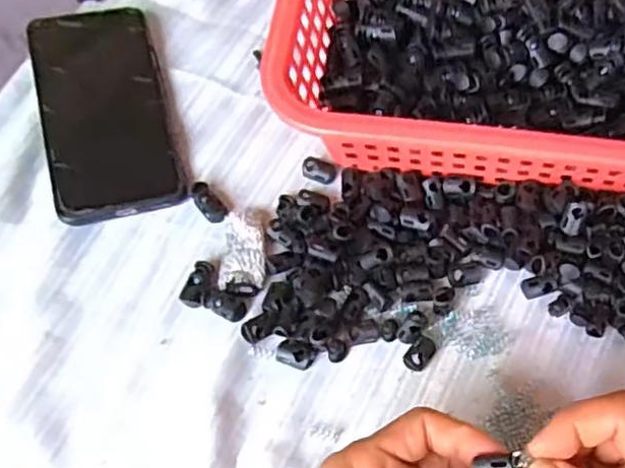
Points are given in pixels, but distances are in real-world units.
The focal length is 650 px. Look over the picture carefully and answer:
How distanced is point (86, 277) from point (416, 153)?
21.0cm

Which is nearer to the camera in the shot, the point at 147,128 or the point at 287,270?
the point at 287,270

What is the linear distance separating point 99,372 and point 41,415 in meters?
0.036

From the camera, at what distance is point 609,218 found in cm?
37.4

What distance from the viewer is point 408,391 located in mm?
362

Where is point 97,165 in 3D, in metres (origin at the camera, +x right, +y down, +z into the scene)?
(-0.127, -0.037, 0.454)

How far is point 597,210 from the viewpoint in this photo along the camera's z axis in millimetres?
376

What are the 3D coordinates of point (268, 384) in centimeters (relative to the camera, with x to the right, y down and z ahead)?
(-2.3, 8.7, 37.6)

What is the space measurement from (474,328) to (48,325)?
24.6 centimetres

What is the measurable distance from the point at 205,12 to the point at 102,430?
0.985 ft

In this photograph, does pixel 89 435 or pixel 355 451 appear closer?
pixel 355 451

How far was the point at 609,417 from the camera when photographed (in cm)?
22.6

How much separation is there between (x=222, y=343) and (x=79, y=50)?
0.761 feet

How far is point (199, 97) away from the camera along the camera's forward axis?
0.477 metres

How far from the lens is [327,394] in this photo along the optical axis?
0.369 metres

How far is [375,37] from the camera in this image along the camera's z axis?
1.367 ft

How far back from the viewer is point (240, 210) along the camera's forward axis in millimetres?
430

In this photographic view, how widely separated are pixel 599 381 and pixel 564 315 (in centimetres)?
4.5

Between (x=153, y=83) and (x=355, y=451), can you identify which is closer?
(x=355, y=451)

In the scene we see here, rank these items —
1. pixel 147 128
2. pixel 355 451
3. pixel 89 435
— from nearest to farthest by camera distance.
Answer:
pixel 355 451, pixel 89 435, pixel 147 128

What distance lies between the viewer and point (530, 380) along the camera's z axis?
351 mm

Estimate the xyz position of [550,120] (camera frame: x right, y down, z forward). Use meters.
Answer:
(0.142, -0.067, 0.381)

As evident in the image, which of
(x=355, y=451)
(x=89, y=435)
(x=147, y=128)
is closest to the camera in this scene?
(x=355, y=451)
